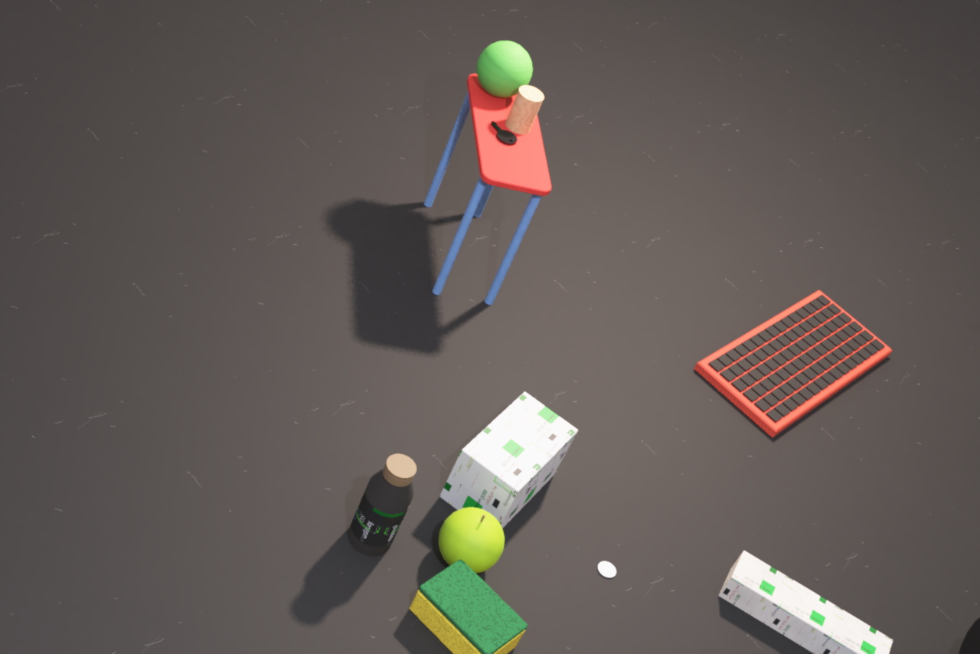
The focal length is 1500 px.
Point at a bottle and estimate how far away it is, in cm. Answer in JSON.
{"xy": [383, 507], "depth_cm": 143.2}
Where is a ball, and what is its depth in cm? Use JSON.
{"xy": [504, 68], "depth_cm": 175.2}
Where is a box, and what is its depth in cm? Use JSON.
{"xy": [509, 460], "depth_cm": 153.1}
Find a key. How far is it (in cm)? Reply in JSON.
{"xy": [504, 135], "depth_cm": 173.7}
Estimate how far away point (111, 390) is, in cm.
152.3
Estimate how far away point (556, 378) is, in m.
1.766
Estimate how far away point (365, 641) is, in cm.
140.4
